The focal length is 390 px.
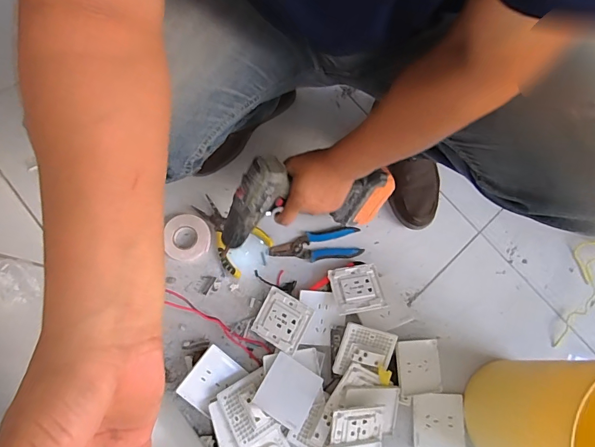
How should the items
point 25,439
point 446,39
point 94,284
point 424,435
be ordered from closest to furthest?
point 25,439 → point 94,284 → point 446,39 → point 424,435

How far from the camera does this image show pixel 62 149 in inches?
9.60

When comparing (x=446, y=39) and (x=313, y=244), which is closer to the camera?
(x=446, y=39)

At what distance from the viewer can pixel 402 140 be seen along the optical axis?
1.326 feet

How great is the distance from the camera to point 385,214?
0.745 meters

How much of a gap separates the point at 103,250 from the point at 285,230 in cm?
49.3

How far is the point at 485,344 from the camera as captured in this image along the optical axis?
71.0 centimetres

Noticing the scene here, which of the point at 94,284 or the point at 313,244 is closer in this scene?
the point at 94,284

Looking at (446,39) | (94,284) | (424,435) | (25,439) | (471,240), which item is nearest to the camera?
(25,439)

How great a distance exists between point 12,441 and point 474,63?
1.256 ft

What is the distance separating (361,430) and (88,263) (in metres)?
0.538

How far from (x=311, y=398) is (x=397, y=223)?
34.4cm

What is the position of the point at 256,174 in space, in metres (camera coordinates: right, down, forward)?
(-0.054, -0.067, 0.518)

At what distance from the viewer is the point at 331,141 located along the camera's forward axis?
753 millimetres

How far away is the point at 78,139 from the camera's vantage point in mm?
242

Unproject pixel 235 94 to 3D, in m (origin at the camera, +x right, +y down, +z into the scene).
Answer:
(-0.067, -0.139, 0.414)

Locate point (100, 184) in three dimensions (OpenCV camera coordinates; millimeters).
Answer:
(-121, -24, 240)

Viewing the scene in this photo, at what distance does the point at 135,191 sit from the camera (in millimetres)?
254

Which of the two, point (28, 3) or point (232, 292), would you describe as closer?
point (28, 3)

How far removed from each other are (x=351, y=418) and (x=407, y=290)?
23.8 cm

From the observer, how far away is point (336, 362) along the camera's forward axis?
64.5 cm

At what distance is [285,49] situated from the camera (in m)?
0.457

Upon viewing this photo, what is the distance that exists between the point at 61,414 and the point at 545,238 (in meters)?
0.829
